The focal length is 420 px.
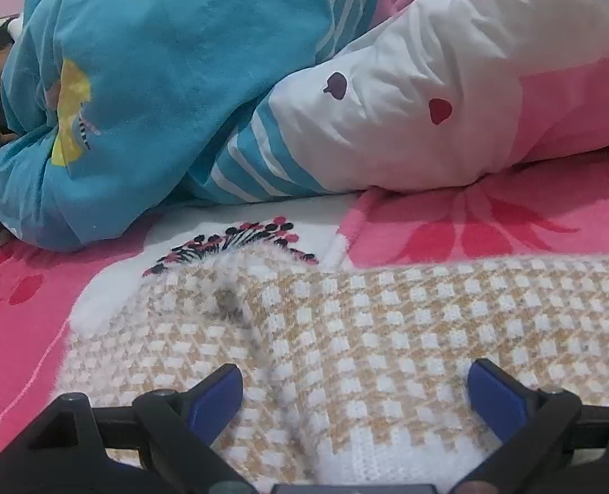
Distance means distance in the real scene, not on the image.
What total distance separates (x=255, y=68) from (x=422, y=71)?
13.6 cm

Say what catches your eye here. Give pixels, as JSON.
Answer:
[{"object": "tan-and-white checked knit sweater", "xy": [379, 327]}]

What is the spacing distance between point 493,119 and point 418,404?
0.21 meters

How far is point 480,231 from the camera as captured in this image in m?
0.28

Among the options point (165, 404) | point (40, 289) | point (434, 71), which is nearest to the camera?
point (165, 404)

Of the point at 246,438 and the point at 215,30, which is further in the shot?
the point at 215,30

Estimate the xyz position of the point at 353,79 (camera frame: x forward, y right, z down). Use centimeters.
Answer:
(27.9, 3.1, -11.8)

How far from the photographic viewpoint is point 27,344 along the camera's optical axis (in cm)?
28.1

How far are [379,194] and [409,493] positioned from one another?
0.947 ft

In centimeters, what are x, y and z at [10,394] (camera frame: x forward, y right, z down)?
(23.5, -21.4, 9.8)

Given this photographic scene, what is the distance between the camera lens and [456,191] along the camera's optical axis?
324 millimetres

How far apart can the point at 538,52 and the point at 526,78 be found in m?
0.02

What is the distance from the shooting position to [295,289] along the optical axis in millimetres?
179

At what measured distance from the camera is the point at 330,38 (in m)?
0.34

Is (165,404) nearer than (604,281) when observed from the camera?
Yes

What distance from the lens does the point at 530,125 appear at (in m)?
0.27

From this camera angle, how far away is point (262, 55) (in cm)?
31.8

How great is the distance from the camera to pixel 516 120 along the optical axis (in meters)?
0.26
